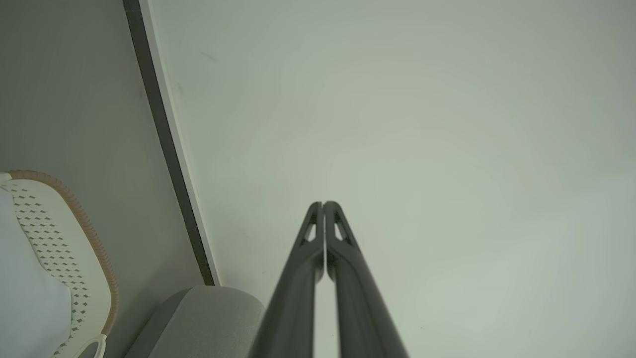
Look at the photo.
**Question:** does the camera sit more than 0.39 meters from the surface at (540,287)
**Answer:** Yes

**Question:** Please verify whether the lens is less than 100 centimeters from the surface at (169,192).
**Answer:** Yes

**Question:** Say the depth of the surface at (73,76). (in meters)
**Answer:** ~0.449 meters

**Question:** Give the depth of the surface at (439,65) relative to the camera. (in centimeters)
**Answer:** ~60.9 centimeters

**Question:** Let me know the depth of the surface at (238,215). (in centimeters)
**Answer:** ~83.2 centimeters

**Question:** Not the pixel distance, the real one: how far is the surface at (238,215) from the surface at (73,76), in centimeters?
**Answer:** ~53.5 centimeters

